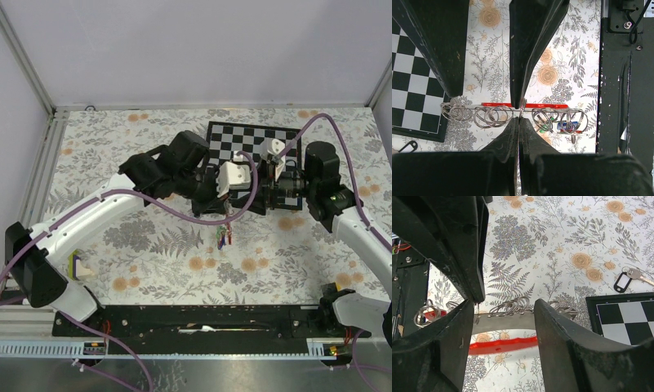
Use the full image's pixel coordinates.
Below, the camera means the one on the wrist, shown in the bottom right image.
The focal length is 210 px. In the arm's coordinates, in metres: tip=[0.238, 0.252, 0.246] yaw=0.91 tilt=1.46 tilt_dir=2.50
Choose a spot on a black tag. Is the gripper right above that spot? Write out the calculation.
Black tag: at (623, 280)
Spot straight below the gripper: (528, 367)
Error right in the picture ≈ 0.191 m
Error up in the picture ≈ 0.146 m
Picture right, in the arm's axes = (cos(yaw), sin(yaw)) = (cos(0.91), sin(0.91)) = (0.614, 0.790)
Picture up, in the arm's axes = (-sin(yaw), cos(yaw)) = (-0.790, 0.614)
Move = error right × picture right + error up × picture up = 0.191 × (0.614, 0.790) + 0.146 × (-0.790, 0.614) = (0.002, 0.241) m
Goal = tip + move = (0.238, 0.252) + (0.002, 0.241) = (0.240, 0.493) m
Distance to move = √(0.002² + 0.241²) = 0.241 m
Lined up (within 0.02 m)? 0.241 ≥ 0.02, so no
